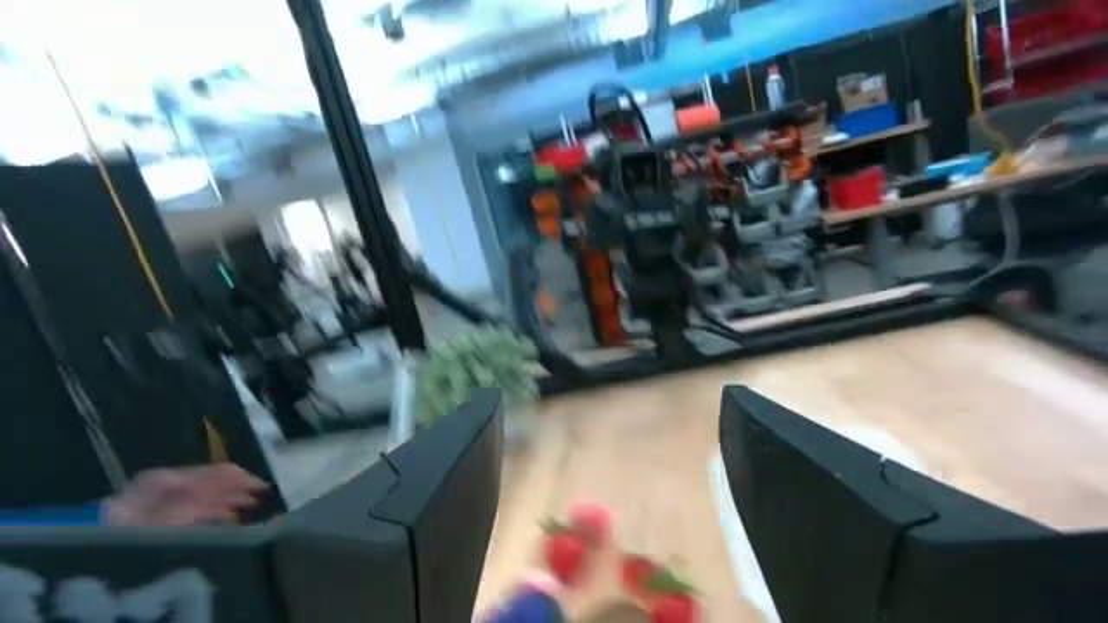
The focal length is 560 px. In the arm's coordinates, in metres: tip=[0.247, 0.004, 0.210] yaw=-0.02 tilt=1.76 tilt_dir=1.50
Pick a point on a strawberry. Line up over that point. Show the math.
Strawberry: pixel (566, 545)
Where the gripper would land: below the image
Error right in the image ≈ -0.059 m
Error up in the image ≈ 0.269 m
Image right, in the arm's axes = (cos(yaw), sin(yaw)) = (cos(-0.02), sin(-0.02)) = (1.000, -0.020)
Image up, in the arm's axes = (-sin(yaw), cos(yaw)) = (0.020, 1.000)
Move = error right × image right + error up × image up = -0.059 × (1.000, -0.020) + 0.269 × (0.020, 1.000) = (-0.054, 0.270) m
New position = tip + move = (0.247, 0.004) + (-0.054, 0.270) = (0.193, 0.274) m
Length of the move = √((-0.054)² + 0.270²) = 0.275 m
Lined up before the move (within 0.02 m)? 0.275 ≥ 0.02, so no
